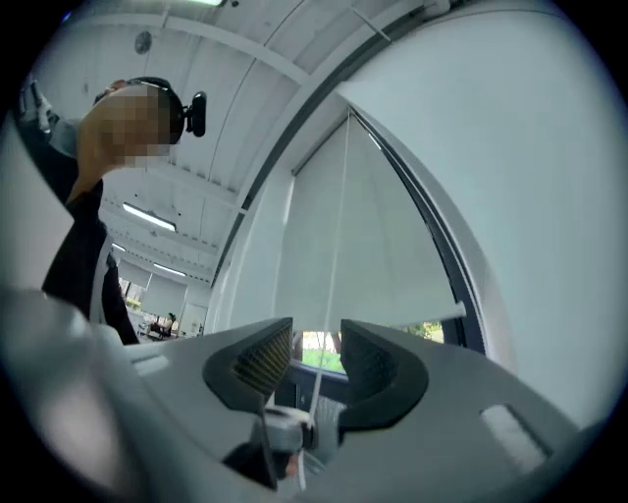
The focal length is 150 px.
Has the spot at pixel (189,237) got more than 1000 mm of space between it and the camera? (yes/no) yes
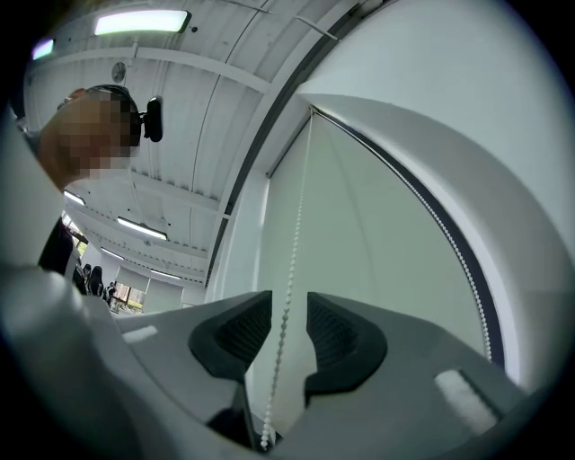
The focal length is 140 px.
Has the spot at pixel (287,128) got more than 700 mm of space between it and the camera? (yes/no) yes
